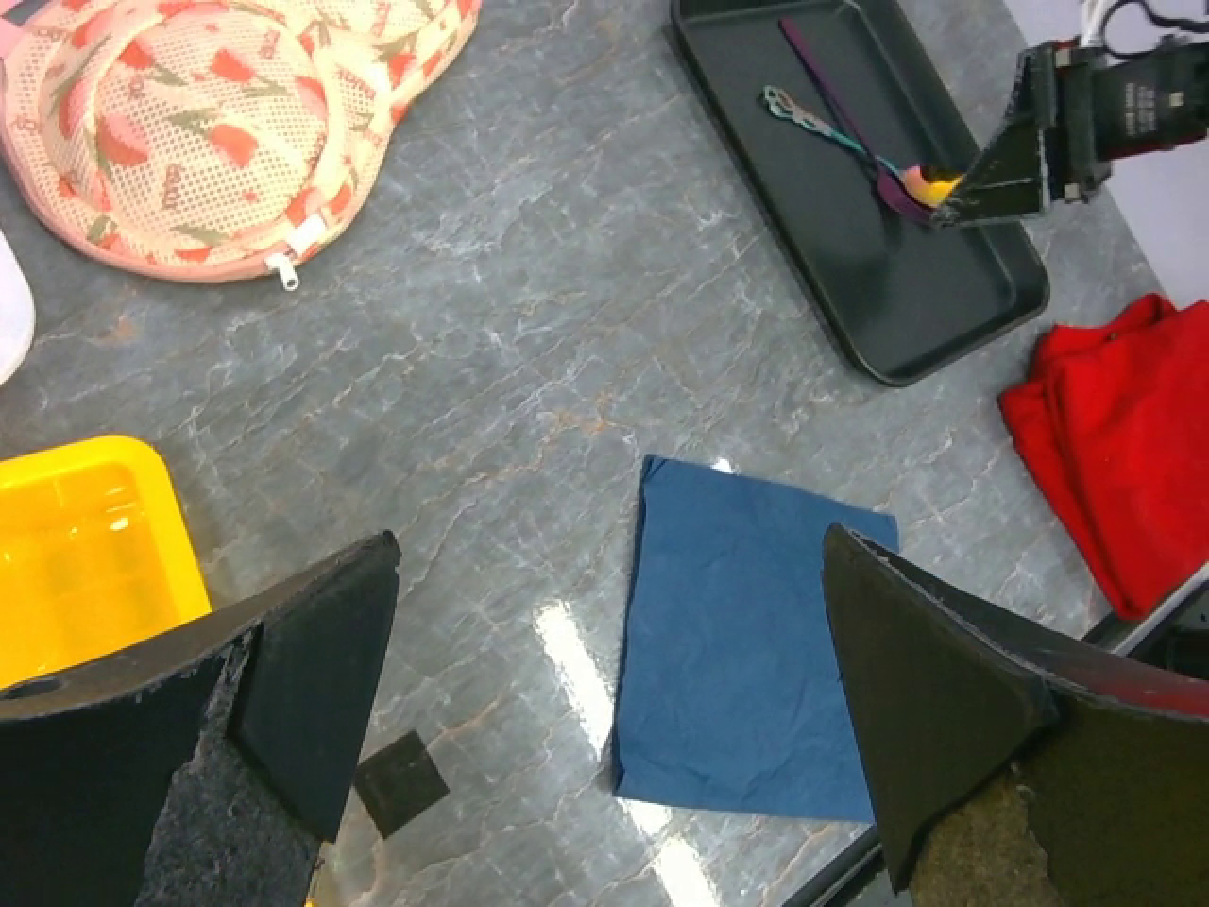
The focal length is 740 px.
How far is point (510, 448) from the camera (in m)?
0.43
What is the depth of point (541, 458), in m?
0.43
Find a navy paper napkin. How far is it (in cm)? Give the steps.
Position in the image: (732, 713)
Edges: (740, 811), (770, 482)
Apparent size = √((770 - 740)² + (811 - 482)²) = 330 px
True size ≈ 19.9 cm
Distance from the camera = focal length · true size / apparent size = 740 · 19.9 / 330 = 44.6 cm
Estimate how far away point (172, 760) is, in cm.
7.5
